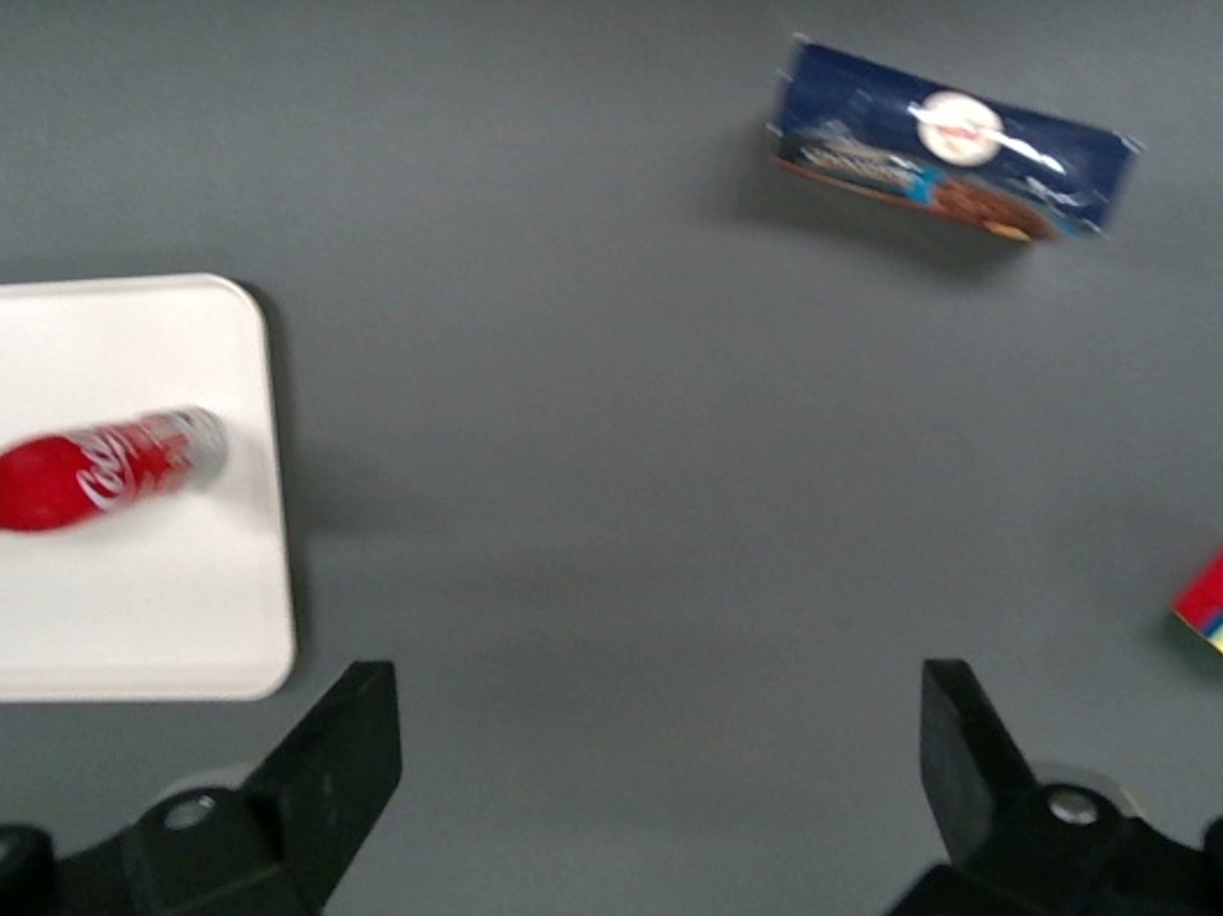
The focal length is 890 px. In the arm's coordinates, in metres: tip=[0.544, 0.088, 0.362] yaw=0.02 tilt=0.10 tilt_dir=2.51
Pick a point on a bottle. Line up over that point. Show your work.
Bottle: pixel (61, 479)
Going straight down, the gripper lands at: (744, 417)
Error right in the picture ~ -0.329 m
Error up in the picture ~ -0.011 m
Picture right, in the arm's axes = (cos(yaw), sin(yaw)) = (cos(0.02), sin(0.02)) = (1.000, 0.020)
Picture up, in the arm's axes = (-sin(yaw), cos(yaw)) = (-0.020, 1.000)
Move = error right * picture right + error up * picture up = -0.329 * (1.000, 0.020) + (-0.011) * (-0.020, 1.000) = (-0.329, -0.018) m
Target = tip + move = (0.544, 0.088) + (-0.329, -0.018) = (0.215, 0.070) m
Distance to move = sqrt((-0.329)**2 + (-0.018)**2) = 0.329 m
Already lined up (within 0.02 m)? 0.329 >= 0.02, so no
